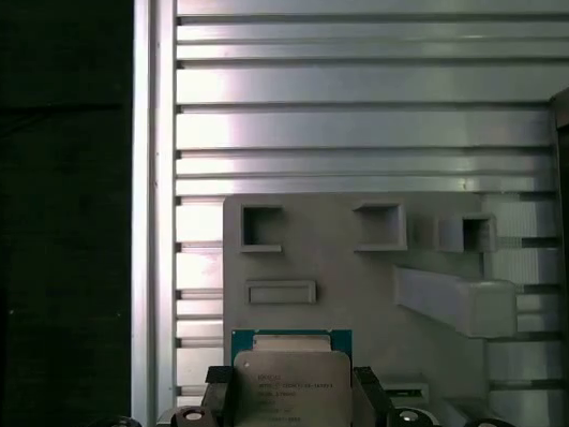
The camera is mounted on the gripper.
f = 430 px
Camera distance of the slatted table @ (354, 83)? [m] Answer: 0.375
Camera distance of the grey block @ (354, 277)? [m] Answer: 0.355
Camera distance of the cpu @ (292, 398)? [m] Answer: 0.151
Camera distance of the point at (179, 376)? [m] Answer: 0.350
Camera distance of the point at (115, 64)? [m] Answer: 1.212
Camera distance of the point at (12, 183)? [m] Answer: 1.178
